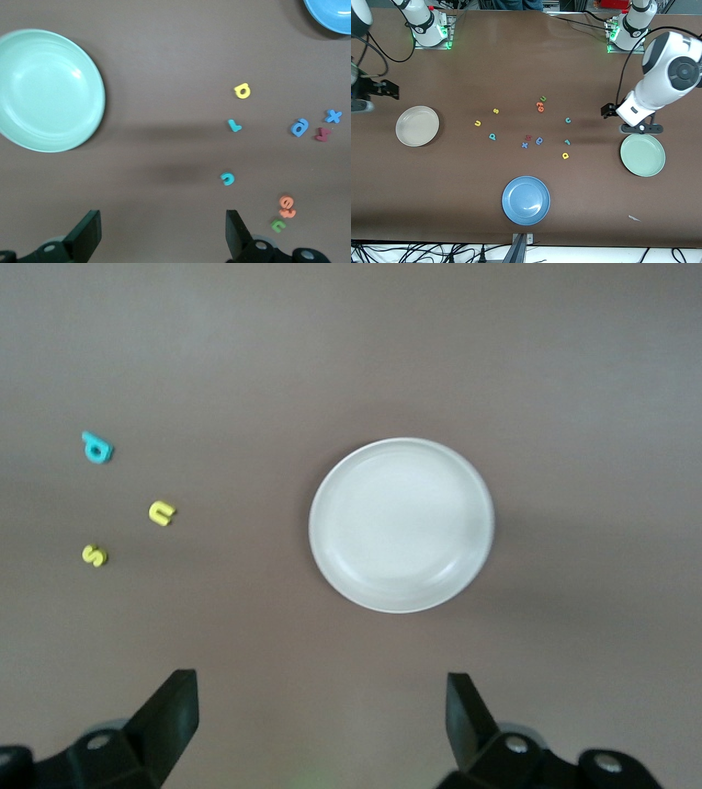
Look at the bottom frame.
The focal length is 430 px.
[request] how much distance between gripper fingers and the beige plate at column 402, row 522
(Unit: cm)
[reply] 32.9 centimetres
